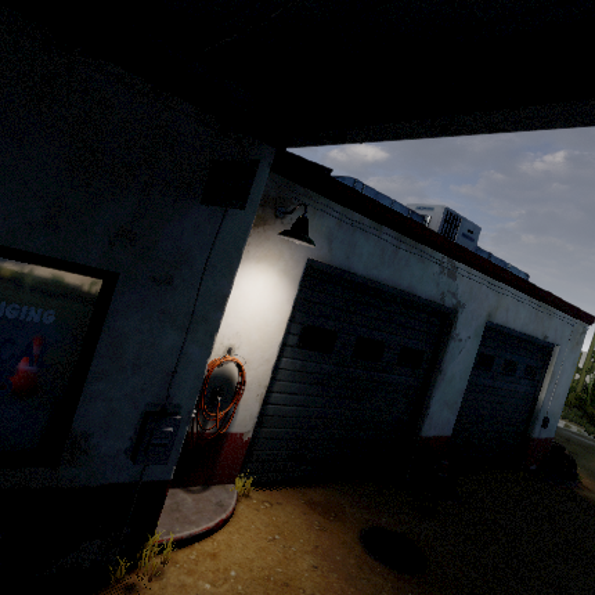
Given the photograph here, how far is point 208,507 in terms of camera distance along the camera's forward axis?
16.9 ft

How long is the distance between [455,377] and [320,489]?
332cm

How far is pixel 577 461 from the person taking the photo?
1490 centimetres

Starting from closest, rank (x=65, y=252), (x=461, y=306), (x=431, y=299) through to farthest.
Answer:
(x=65, y=252) → (x=431, y=299) → (x=461, y=306)

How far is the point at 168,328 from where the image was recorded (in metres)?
3.92

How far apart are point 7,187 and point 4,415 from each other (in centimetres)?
165

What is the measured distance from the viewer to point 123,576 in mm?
4085

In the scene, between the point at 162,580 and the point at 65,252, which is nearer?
the point at 65,252

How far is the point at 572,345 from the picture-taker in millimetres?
11015

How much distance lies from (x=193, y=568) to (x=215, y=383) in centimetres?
182

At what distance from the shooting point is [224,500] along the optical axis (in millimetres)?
5398

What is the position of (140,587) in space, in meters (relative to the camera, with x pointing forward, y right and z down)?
(4.00, -1.33, 2.48)

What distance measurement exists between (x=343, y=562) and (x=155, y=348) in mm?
3380

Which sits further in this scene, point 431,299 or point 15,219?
point 431,299

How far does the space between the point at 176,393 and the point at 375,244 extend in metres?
3.54

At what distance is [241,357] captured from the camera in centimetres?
547

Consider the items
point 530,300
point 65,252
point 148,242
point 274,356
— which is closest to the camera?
point 65,252

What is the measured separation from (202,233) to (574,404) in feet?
128

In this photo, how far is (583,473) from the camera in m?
13.2

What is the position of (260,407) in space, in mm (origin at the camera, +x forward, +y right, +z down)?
(5804, -454, 1412)

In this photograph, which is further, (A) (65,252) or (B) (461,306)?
(B) (461,306)

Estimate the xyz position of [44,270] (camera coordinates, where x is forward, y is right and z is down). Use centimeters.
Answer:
(336, -183, -20)

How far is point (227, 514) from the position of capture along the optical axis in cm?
515
